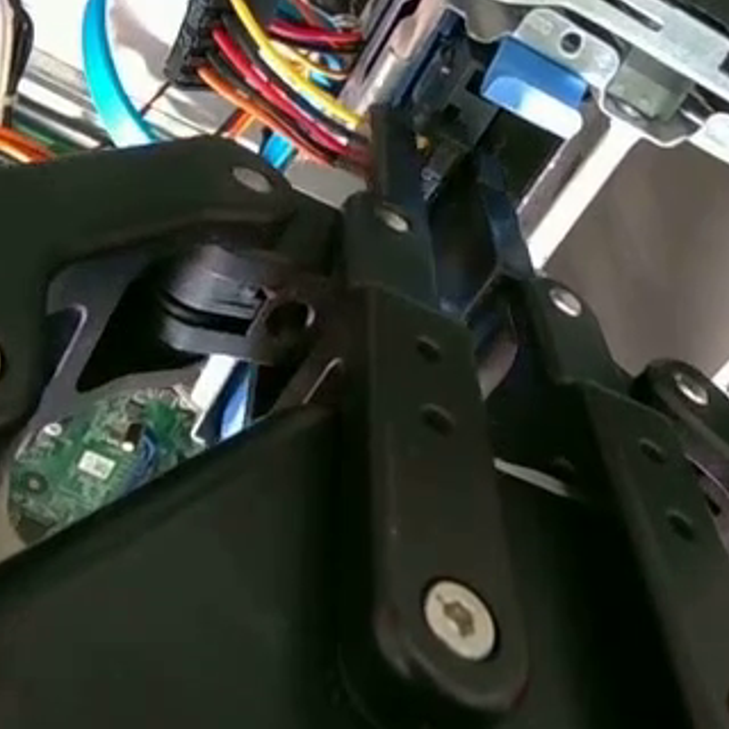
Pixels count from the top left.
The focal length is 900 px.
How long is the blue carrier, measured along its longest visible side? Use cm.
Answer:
It's about 1.6 centimeters long.
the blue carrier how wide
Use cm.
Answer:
Around 1.0 centimeters across.
